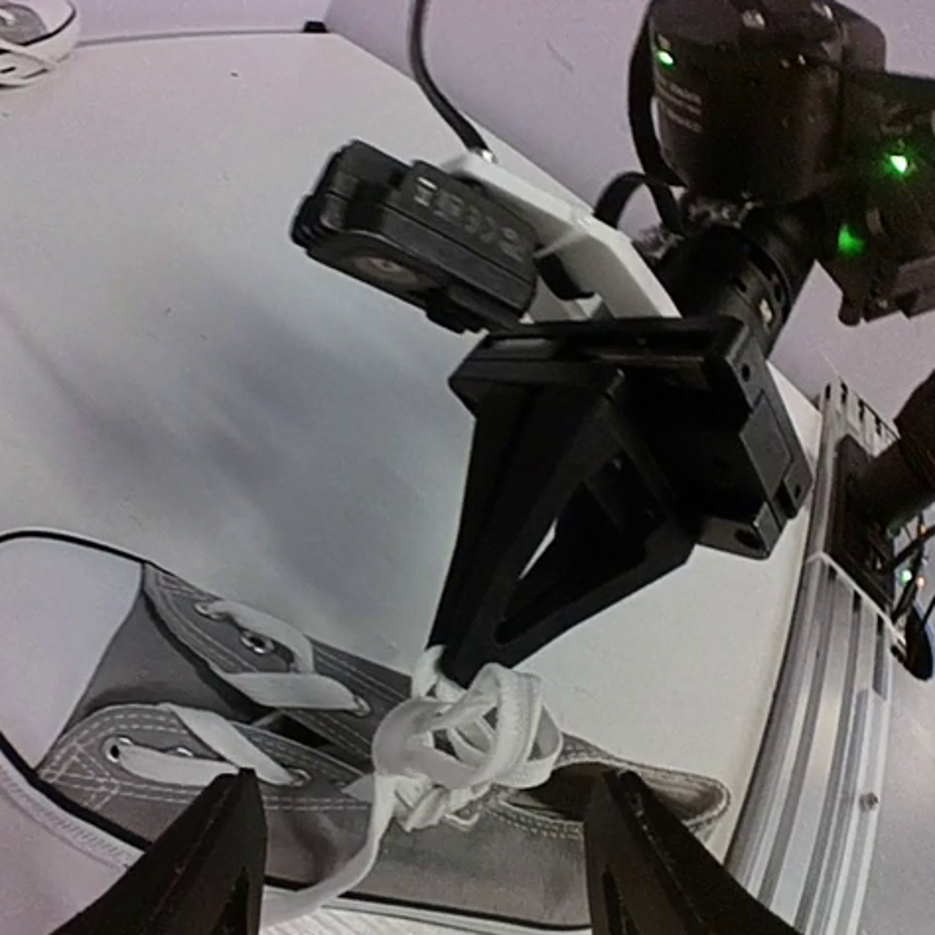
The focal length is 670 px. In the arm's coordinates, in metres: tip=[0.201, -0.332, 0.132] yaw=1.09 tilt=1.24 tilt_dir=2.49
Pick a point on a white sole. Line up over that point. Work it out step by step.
White sole: at (2, 770)
Going straight down, the gripper lands at: (282, 870)
Error right in the picture ≈ -0.081 m
Error up in the picture ≈ 0.010 m
Picture right, in the arm's axes = (cos(yaw), sin(yaw)) = (cos(1.09), sin(1.09)) = (0.462, 0.887)
Picture up, in the arm's axes = (-sin(yaw), cos(yaw)) = (-0.887, 0.462)
Move = error right · picture right + error up · picture up = -0.081 · (0.462, 0.887) + 0.010 · (-0.887, 0.462) = (-0.046, -0.067) m
New position = tip + move = (0.201, -0.332) + (-0.046, -0.067) = (0.155, -0.399) m
Length of the move = √((-0.046)² + (-0.067)²) = 0.081 m
Lined up already (within 0.02 m)? 0.081 ≥ 0.02, so no
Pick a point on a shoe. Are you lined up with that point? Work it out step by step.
Shoe: at (103, 685)
Going straight down, the gripper lands at: (282, 870)
Error right in the picture ≈ -0.057 m
Error up in the picture ≈ 0.038 m
Picture right, in the arm's axes = (cos(yaw), sin(yaw)) = (cos(1.09), sin(1.09)) = (0.462, 0.887)
Picture up, in the arm's axes = (-sin(yaw), cos(yaw)) = (-0.887, 0.462)
Move = error right · picture right + error up · picture up = -0.057 · (0.462, 0.887) + 0.038 · (-0.887, 0.462) = (-0.060, -0.033) m
New position = tip + move = (0.201, -0.332) + (-0.060, -0.033) = (0.141, -0.365) m
Length of the move = √((-0.060)² + (-0.033)²) = 0.068 m
Lined up (within 0.02 m)? 0.068 ≥ 0.02, so no
